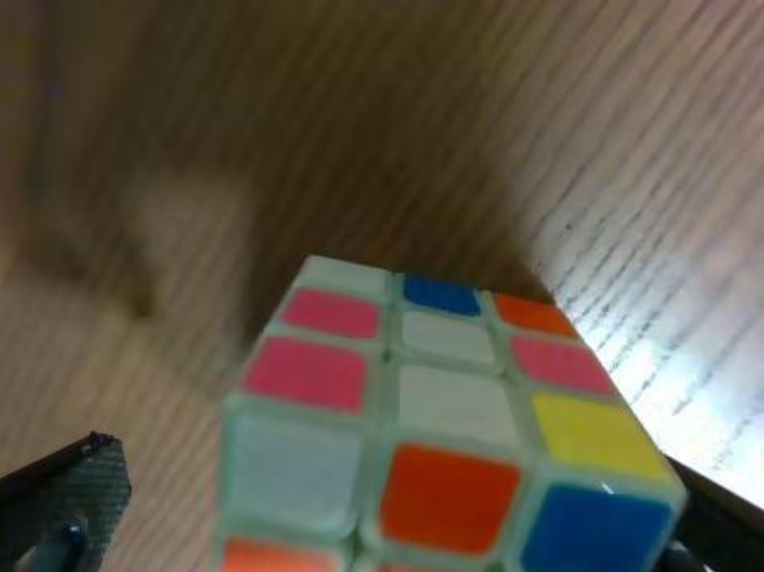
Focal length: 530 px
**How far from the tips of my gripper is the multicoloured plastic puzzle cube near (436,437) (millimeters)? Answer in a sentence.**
Distance from the claw tips to the multicoloured plastic puzzle cube near (436,437) is estimated at 38 millimeters.

